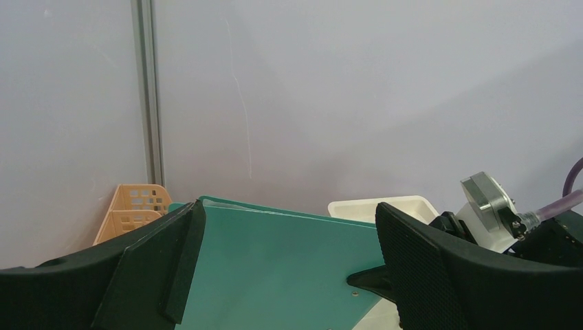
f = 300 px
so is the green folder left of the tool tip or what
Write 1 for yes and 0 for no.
1
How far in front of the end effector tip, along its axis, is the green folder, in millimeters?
38 mm
